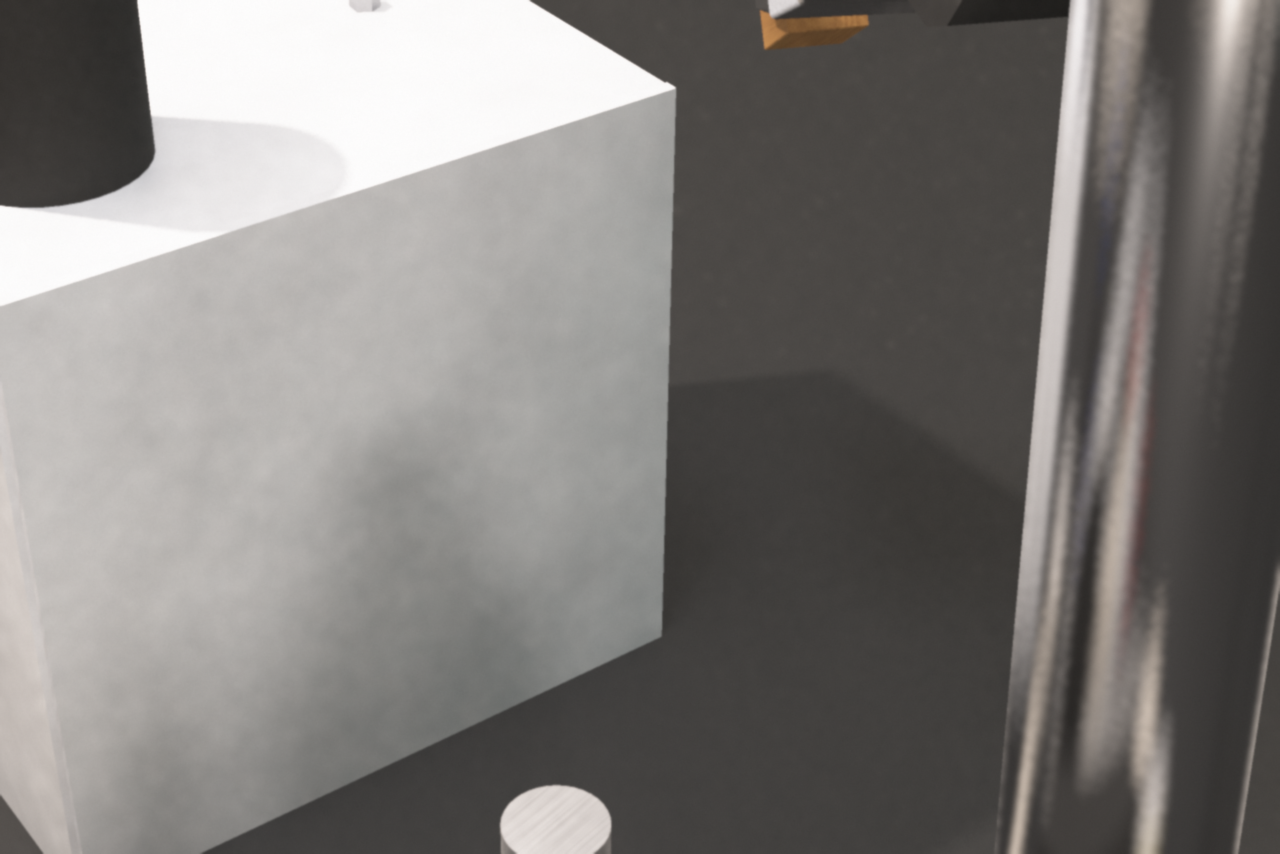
Please report the distance between the lens and the spot at column 1179, row 102. In cm, please. 59.4 centimeters
Compared with the spot at column 130, row 59, is the spot at column 415, row 692 closer to the camera? no
What is the depth value of the spot at column 524, row 293, in cm? 99.9 centimeters
What depth would a depth sensor at the camera report for the spot at column 552, row 302, in cm? 101.2 centimeters
